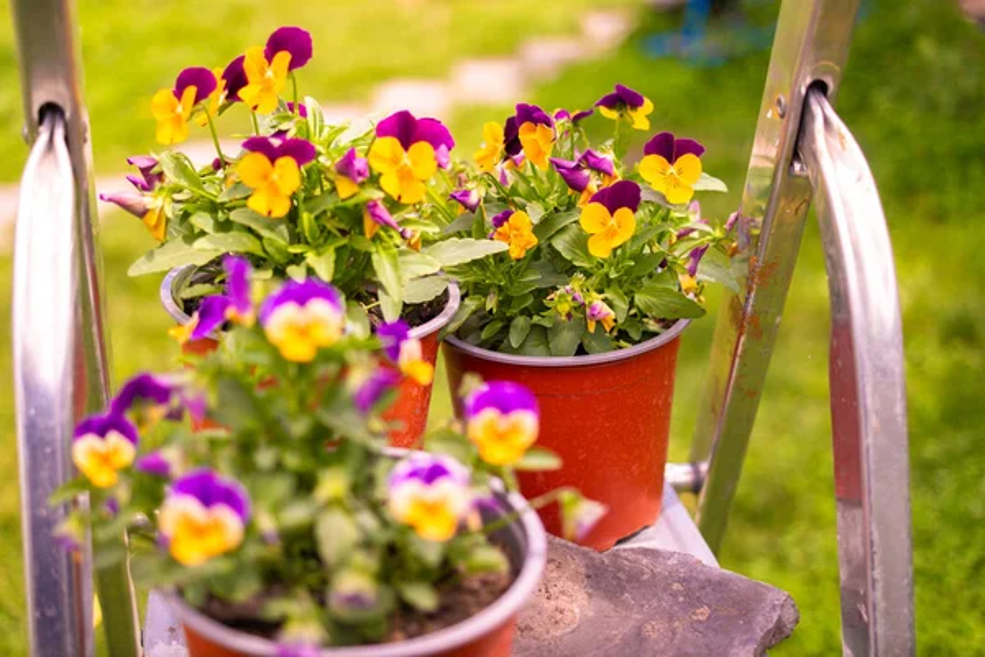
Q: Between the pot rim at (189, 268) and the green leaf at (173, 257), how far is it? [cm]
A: Approx. 3.8 cm.
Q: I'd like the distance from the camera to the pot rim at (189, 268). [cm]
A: Approx. 78.3 cm.
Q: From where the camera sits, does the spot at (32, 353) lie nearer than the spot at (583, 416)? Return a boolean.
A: True
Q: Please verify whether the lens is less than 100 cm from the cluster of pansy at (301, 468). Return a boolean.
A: True
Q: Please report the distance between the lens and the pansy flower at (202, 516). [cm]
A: Approx. 57.8 cm.
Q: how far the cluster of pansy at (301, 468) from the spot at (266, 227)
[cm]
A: Approx. 16.0 cm.
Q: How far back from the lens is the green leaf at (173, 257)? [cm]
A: Approx. 74.6 cm.
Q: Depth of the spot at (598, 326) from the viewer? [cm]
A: Approx. 82.0 cm.
